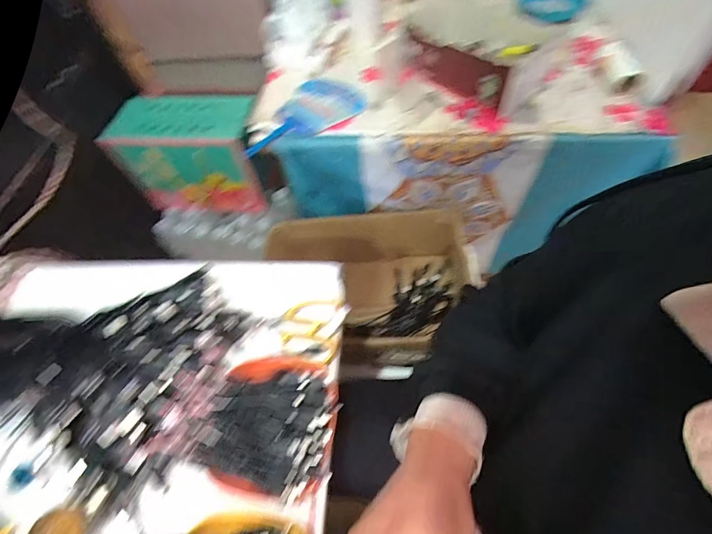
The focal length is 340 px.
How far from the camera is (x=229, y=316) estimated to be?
451mm

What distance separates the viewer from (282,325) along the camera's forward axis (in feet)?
1.491

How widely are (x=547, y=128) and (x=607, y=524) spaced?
0.572 metres

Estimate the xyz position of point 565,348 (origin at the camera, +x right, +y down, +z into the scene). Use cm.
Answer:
(15.1, 5.9, 24.7)

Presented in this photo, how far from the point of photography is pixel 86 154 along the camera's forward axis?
788mm

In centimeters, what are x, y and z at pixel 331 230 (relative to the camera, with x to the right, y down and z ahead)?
(-5.8, -8.4, 80.2)

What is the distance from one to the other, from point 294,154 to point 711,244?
581 millimetres

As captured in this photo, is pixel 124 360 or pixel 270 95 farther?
pixel 270 95

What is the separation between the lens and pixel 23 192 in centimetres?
56.6

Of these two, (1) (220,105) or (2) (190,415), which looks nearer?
(2) (190,415)

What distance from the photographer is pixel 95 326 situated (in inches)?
16.35

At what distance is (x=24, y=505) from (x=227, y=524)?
0.784 feet

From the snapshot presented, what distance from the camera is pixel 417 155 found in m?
0.620

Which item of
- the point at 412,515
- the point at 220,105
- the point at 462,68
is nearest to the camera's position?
the point at 412,515

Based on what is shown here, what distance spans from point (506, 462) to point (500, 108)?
0.573 m

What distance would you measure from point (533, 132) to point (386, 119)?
9.99 inches

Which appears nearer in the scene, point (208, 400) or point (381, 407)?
point (208, 400)

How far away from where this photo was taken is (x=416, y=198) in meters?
0.714

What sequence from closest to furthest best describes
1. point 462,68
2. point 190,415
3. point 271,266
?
point 190,415
point 271,266
point 462,68

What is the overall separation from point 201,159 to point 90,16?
0.340 m

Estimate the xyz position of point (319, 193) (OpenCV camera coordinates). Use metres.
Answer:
(-0.079, -0.158, 0.741)

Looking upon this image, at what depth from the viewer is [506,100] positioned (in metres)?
0.610

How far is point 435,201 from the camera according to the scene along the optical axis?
2.358 ft
